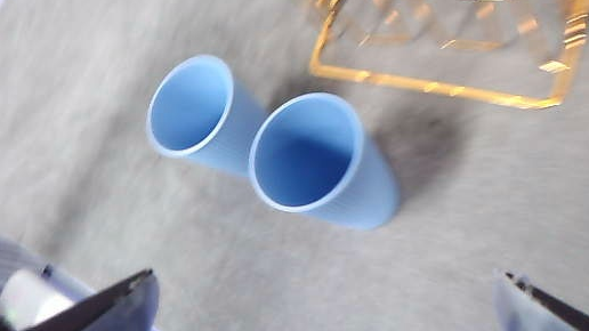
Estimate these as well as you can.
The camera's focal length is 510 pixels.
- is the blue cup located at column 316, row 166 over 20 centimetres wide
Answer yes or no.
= no
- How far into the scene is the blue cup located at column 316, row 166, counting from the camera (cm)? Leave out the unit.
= 41.3
